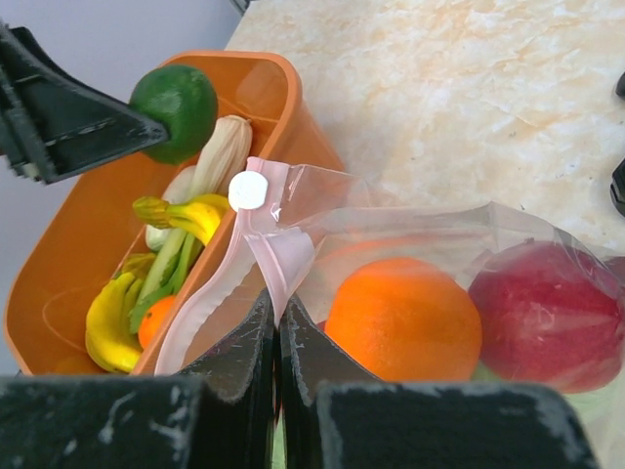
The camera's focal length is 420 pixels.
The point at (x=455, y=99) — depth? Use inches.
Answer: It's about 19.2 inches away.
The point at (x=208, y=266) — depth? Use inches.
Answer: It's about 13.1 inches away.
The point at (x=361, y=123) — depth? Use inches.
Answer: It's about 21.4 inches away.
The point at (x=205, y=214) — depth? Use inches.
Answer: It's about 18.7 inches away.
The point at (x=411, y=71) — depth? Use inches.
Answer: It's about 21.2 inches away.
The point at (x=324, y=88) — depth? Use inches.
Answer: It's about 23.8 inches away.
